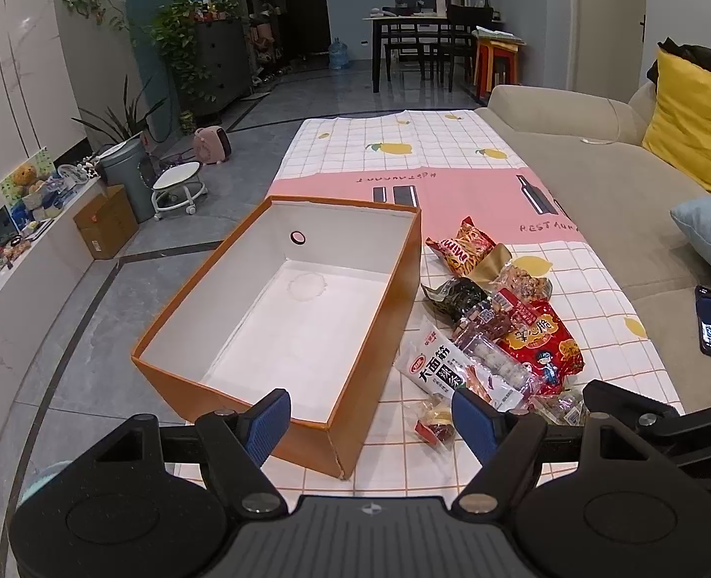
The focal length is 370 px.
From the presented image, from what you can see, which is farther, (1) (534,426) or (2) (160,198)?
(2) (160,198)

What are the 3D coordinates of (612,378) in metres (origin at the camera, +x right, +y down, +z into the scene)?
(0.271, 0.091, 0.316)

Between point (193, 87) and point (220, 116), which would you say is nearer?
point (193, 87)

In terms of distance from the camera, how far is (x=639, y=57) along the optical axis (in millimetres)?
1615

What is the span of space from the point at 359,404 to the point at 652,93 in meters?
1.32

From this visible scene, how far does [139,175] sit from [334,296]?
142.8 cm

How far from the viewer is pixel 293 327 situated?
41.6 centimetres

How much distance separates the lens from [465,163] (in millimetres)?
698

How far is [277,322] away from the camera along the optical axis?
0.42 metres

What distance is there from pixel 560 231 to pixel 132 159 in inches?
63.78

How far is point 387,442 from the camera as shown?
30.8 cm

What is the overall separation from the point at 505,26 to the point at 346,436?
3.37m

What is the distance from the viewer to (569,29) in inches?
63.92

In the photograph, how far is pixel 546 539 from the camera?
0.04 meters

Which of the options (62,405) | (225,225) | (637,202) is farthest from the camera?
(225,225)

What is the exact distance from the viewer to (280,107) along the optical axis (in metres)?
2.71

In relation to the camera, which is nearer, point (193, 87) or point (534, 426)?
point (534, 426)

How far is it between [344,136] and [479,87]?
2078 millimetres

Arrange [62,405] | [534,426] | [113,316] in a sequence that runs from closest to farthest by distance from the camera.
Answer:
1. [534,426]
2. [62,405]
3. [113,316]

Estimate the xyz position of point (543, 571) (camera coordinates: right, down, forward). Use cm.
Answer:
(2.8, 4.2, 3.8)

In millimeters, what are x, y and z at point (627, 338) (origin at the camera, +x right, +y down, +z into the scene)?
(317, 53, 348)

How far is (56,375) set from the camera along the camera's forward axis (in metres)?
0.87

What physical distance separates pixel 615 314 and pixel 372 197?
0.43 m
